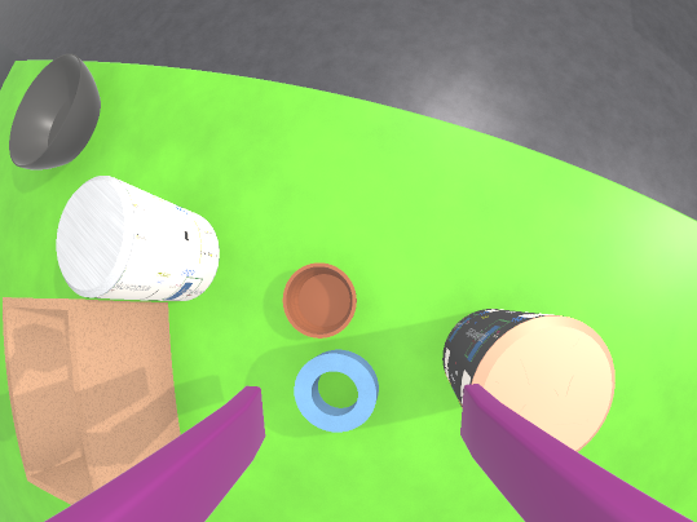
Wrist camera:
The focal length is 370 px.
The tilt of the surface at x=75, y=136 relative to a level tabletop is 71 deg.
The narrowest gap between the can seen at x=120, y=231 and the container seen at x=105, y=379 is 5 millimeters.
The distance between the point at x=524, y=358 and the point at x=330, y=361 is 142 millimeters.
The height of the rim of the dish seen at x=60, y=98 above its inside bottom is 52 millimeters.
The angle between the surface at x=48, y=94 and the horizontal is 69 deg.
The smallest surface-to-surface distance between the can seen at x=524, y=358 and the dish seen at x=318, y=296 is 65 millimeters.
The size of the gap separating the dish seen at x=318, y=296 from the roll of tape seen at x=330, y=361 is 11 millimeters.
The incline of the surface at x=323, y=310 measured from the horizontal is 0 deg.
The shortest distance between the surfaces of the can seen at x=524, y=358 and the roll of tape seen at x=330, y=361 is 47 millimeters.
